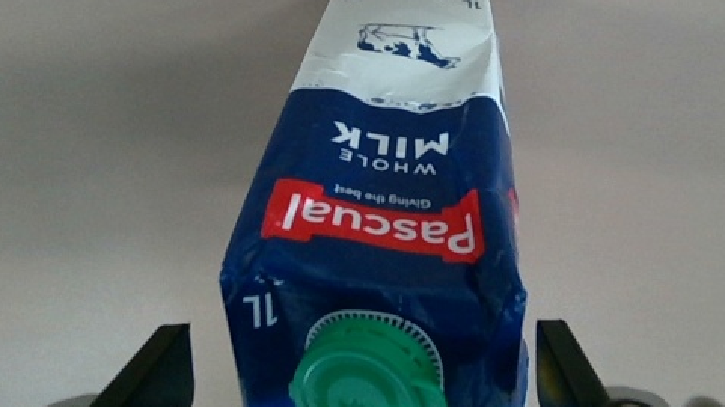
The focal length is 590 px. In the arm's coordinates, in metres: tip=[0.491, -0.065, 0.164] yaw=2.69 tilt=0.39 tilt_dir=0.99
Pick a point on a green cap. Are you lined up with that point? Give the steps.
Green cap: pixel (367, 383)
Where the gripper would land: (364, 330)
Offset right in the picture ≈ 0.005 m
Offset up in the picture ≈ 0.025 m, ignoring height (the point only appears below the landing spot because of the viewpoint)
Picture right, in the arm's axes = (cos(yaw), sin(yaw)) = (cos(2.69), sin(2.69)) = (-0.900, 0.436)
Picture up, in the arm's axes = (-sin(yaw), cos(yaw)) = (-0.436, -0.900)
Move = offset right × picture right + offset up × picture up = 0.005 × (-0.900, 0.436) + 0.025 × (-0.436, -0.900) = (-0.015, -0.020) m
New position = tip + move = (0.491, -0.065) + (-0.015, -0.020) = (0.476, -0.085) m
Length of the move = √((-0.015)² + (-0.020)²) = 0.025 m
Lined up (within 0.02 m)? 0.025 ≥ 0.02, so no
